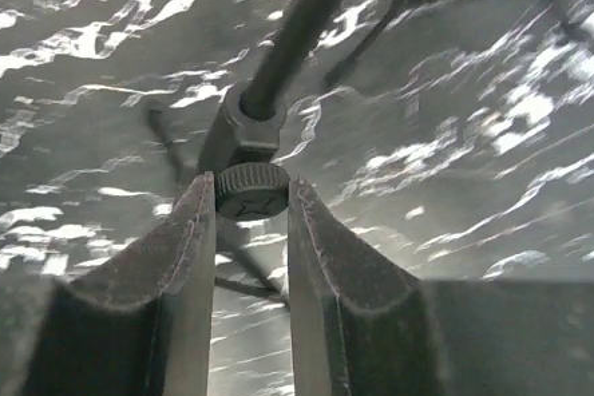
<question>Tell me: right or left, which direction moves the gripper away from the pole @ column 299, row 28? Answer in JSON.</question>
<answer>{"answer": "left"}</answer>
<question>Which vertical direction in the frame gets the round knob @ column 252, row 190 over to the pole @ column 299, row 28? Answer in JSON.</question>
<answer>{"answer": "up"}</answer>
